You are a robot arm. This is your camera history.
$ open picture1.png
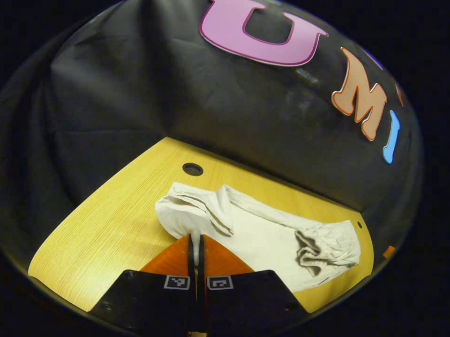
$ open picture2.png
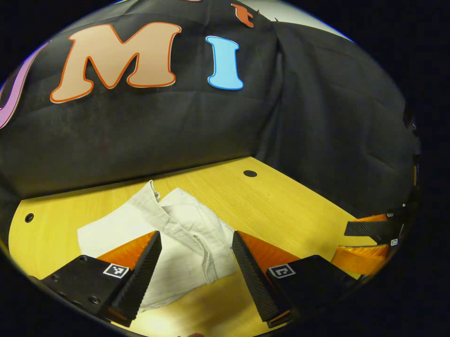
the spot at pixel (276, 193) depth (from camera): 45.3cm
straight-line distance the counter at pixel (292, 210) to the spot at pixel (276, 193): 8.9cm
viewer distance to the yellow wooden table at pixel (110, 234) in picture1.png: 15.0cm
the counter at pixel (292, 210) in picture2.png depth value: 38.9cm
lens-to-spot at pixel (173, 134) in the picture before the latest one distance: 43.4cm
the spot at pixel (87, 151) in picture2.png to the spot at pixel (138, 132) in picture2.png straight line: 15.1cm
